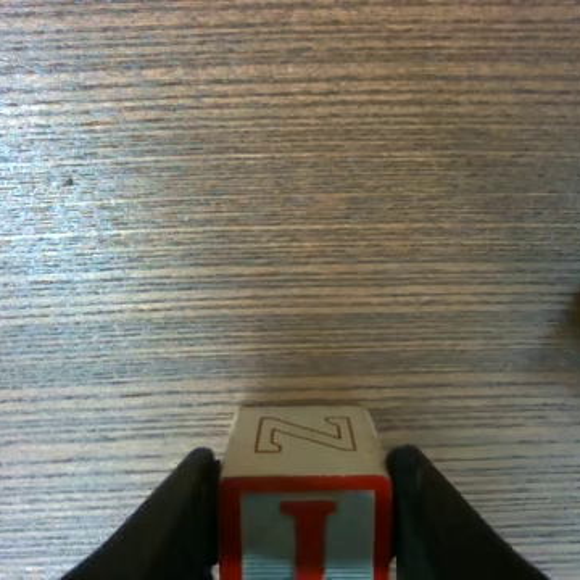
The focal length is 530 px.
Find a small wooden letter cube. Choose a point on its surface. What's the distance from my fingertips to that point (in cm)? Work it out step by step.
Where the fingertips would meet: pixel (302, 476), depth ≈ 9.5 cm
Small wooden letter cube: pixel (303, 476), depth ≈ 8.1 cm
Ahead = object depth − fingertip depth = 8.1 − 9.5 = -1.4 cm
Right of the fingertips ≈ 0.0 cm
Down from the fingertips ≈ -0.5 cm
Straight-line distance = √(ahead² + right² + down²) = √((-1.4)² + 0.0² + (-0.5)²) = 1.5 cm
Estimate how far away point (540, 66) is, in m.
0.11
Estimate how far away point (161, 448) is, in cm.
11.9
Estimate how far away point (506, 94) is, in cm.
10.7
